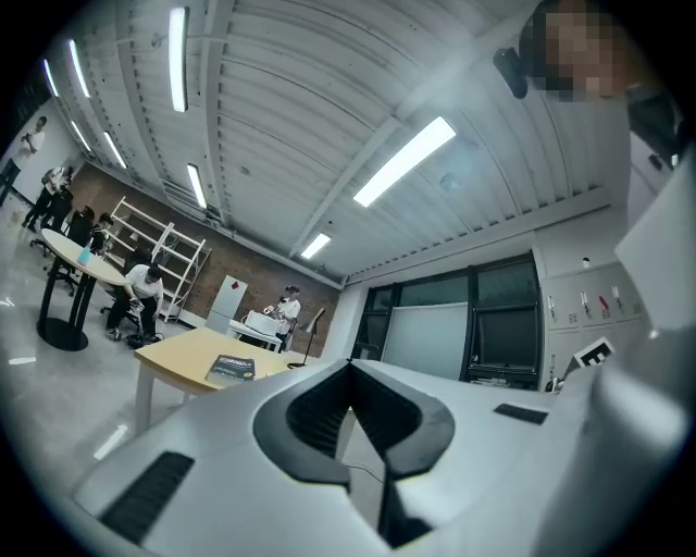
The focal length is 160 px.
> How far is the surface at (356, 153) from where the picture was taken?
1.54 metres.
> Estimate the camera's range to the dark book at (231, 370).
0.53 metres.
> Which is farther from the spot the photo was taken from, the surface at (359, 201) or the surface at (374, 344)?
The surface at (374, 344).
> Depth of the surface at (420, 183) from the viewer?
1.63 metres.
> Range to the surface at (233, 291)?
3.15 metres.
